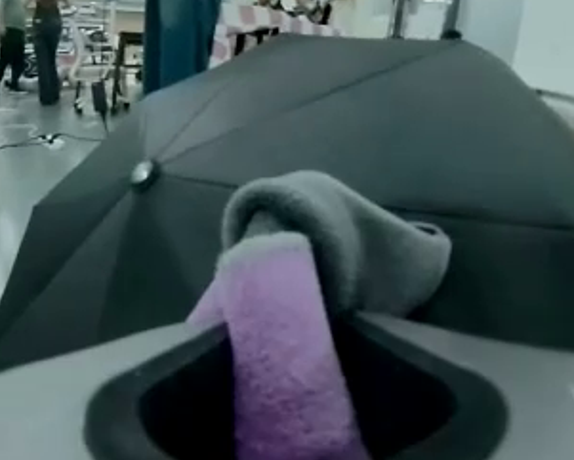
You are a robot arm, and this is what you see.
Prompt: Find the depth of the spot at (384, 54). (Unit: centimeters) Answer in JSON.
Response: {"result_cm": 26.0}

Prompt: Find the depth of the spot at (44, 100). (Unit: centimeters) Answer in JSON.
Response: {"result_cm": 221.8}

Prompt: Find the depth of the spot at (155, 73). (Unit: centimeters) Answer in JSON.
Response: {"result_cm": 89.1}

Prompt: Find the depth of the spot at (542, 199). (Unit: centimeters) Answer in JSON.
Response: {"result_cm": 15.3}

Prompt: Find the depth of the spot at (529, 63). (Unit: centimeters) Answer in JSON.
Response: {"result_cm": 190.4}

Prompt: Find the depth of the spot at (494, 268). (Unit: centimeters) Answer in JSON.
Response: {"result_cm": 14.1}

